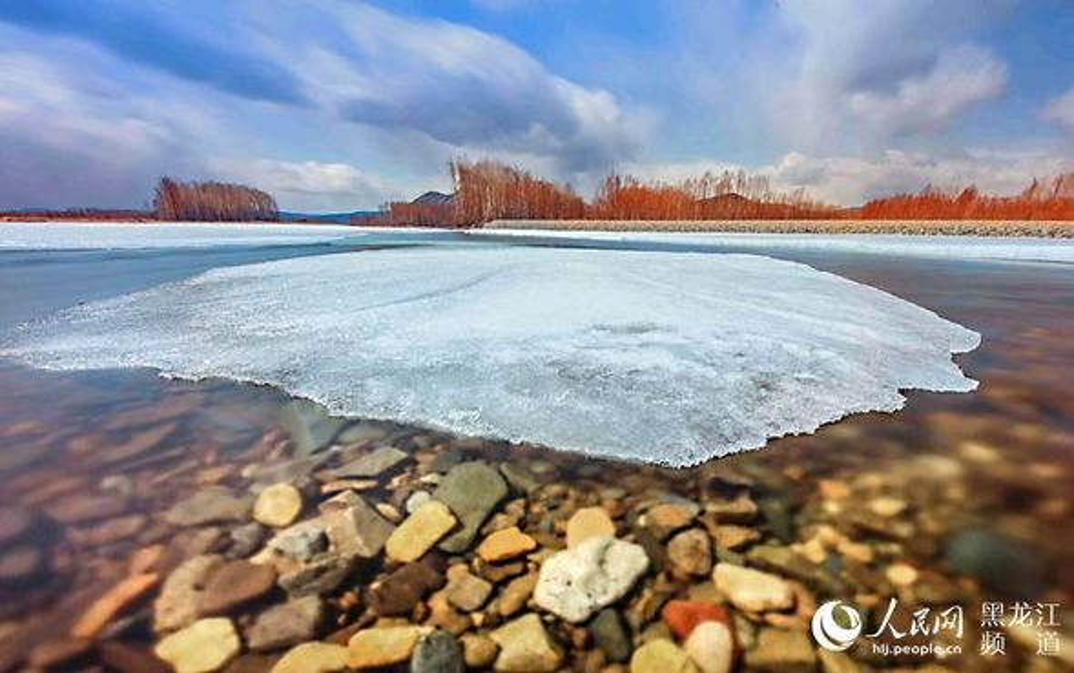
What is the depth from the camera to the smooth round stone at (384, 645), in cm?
77.2
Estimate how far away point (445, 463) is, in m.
1.326
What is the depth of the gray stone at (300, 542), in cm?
100.3
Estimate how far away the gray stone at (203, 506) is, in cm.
110.0
